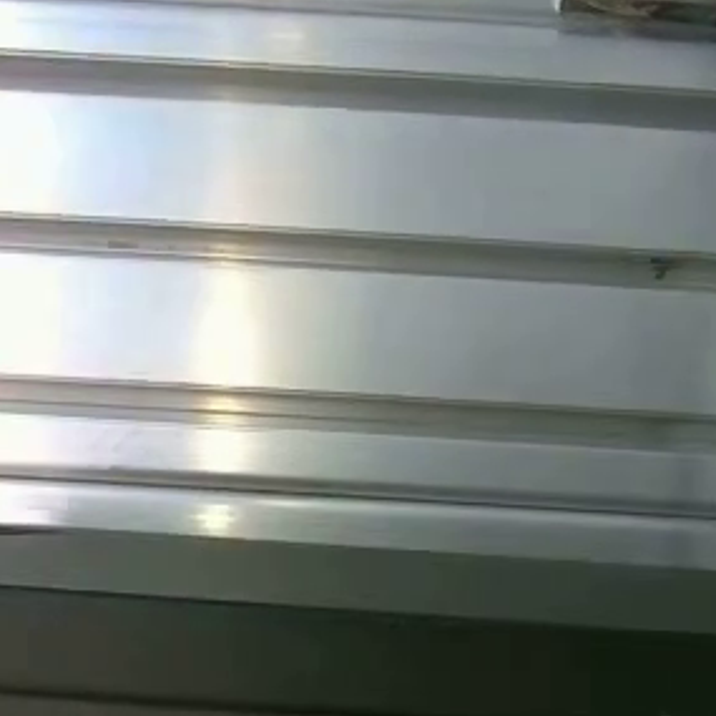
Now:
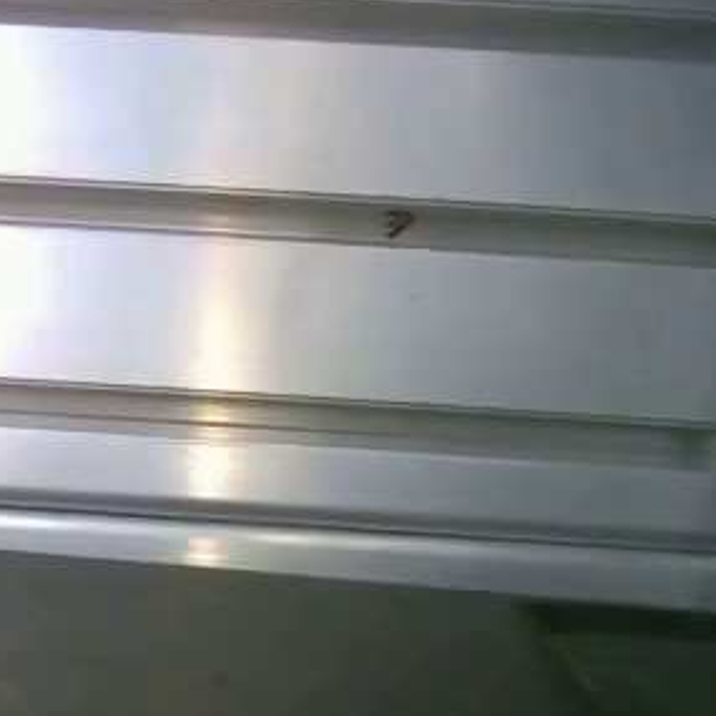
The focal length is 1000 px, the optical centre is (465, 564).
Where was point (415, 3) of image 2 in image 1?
[688, 97]
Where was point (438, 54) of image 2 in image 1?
[705, 137]
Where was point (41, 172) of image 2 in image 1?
[386, 229]
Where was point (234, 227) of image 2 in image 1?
[539, 273]
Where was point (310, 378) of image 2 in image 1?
[596, 394]
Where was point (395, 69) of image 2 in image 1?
[672, 149]
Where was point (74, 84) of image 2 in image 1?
[415, 159]
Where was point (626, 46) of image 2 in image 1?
out of view
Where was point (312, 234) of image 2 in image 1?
[601, 279]
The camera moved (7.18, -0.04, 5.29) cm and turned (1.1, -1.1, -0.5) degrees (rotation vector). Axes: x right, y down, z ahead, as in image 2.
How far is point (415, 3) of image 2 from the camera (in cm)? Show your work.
In image 1: (688, 97)
Lens distortion: small
Without the rotation = (688, 97) rotated by (-1.1, 1.1, 0.5) degrees = (710, 120)
Disparity in x = 710 - 415 = 295 px
Pixels from centre = 710 - 465 = 245 px
Depth = (focal length * move right - pixels from centre * move ahead) / disparity = (1000 * 7.18 - 245 * 5.29) / 295 = (7180 - 1296.05) / 295 = 5883.95 / 295 = 19.9 cm
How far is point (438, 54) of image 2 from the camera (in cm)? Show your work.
In image 1: (705, 137)
Lens distortion: small
Without the rotation = (705, 137) rotated by (-1.1, 1.1, 0.5) degrees = (727, 160)
Disparity in x = 727 - 438 = 289 px
Pixels from centre = 727 - 465 = 262 px
Depth = (focal length * move right - pixels from centre * move ahead) / disparity = (1000 * 7.18 - 262 * 5.29) / 289 = (7180 - 1385.98) / 289 = 5794.02 / 289 = 20.0 cm
